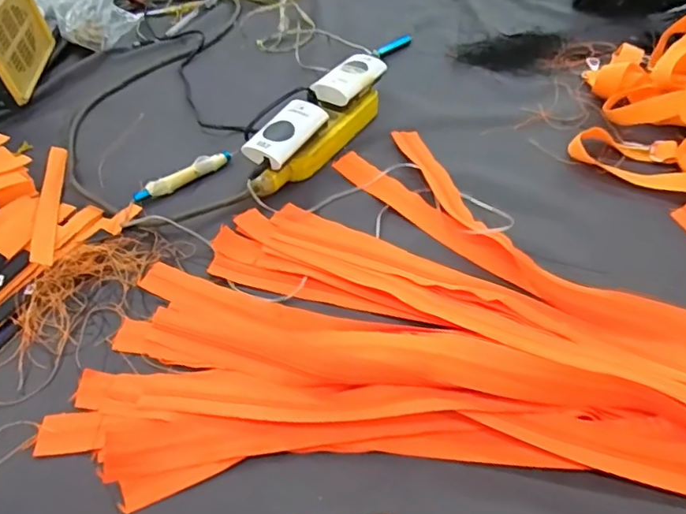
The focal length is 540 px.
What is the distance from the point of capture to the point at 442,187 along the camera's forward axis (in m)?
0.582

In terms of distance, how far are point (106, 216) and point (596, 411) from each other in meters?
0.494

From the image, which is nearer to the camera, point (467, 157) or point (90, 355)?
point (90, 355)

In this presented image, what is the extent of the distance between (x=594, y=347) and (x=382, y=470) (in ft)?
0.642

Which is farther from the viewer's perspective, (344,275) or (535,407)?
(344,275)

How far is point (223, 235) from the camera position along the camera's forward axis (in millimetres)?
534

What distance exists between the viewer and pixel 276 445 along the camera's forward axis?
40.0cm

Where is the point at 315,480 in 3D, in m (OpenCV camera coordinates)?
(-0.021, 0.158, 0.387)

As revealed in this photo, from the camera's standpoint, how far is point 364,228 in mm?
551

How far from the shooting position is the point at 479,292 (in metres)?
0.480

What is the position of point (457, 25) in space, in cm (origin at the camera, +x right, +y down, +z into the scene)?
(16.6, -34.1, 80.2)

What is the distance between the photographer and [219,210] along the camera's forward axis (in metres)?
0.568

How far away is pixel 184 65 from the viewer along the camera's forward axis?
774 millimetres

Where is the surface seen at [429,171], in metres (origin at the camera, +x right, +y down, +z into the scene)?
(0.092, -0.094, 0.595)

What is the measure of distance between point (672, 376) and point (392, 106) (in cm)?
42.8

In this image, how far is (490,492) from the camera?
0.381 meters

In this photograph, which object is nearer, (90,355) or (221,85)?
(90,355)

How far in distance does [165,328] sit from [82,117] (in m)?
0.403

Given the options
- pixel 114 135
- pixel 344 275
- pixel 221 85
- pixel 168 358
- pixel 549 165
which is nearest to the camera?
pixel 168 358

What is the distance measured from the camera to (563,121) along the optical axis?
652 millimetres

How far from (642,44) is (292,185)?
1.697ft

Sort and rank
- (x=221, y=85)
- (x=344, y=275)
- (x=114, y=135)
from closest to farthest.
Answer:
(x=344, y=275) < (x=114, y=135) < (x=221, y=85)

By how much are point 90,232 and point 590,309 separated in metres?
0.485
